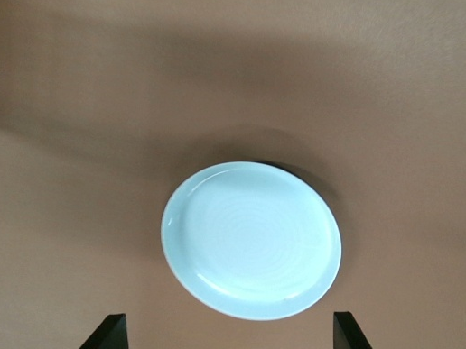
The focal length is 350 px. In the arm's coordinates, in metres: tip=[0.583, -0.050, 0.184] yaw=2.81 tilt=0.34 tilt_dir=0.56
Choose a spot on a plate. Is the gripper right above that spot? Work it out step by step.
Plate: pixel (249, 235)
Where the gripper would land: (282, 183)
Error right in the image ≈ -0.033 m
Error up in the image ≈ -0.061 m
Image right, in the arm's axes = (cos(yaw), sin(yaw)) = (cos(2.81), sin(2.81)) = (-0.946, 0.326)
Image up, in the arm's axes = (-sin(yaw), cos(yaw)) = (-0.326, -0.946)
Move = error right * image right + error up * image up = -0.033 * (-0.946, 0.326) + (-0.061) * (-0.326, -0.946) = (0.051, 0.047) m
New position = tip + move = (0.583, -0.050) + (0.051, 0.047) = (0.634, -0.003) m
Distance to move = sqrt(0.051^2 + 0.047^2) = 0.069 m
Lined up (within 0.02 m)? 0.069 >= 0.02, so no
